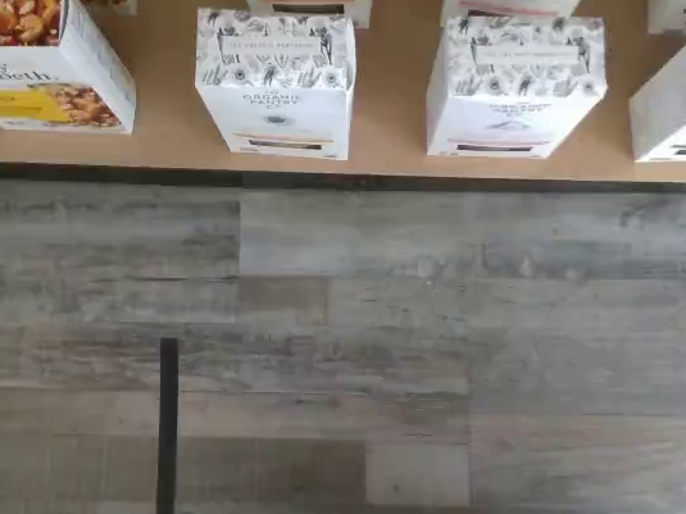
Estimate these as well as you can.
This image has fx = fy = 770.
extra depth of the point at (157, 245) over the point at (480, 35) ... 23.6 centimetres
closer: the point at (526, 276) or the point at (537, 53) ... the point at (537, 53)
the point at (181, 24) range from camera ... 80.3 centimetres
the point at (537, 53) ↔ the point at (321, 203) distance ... 31.6 centimetres
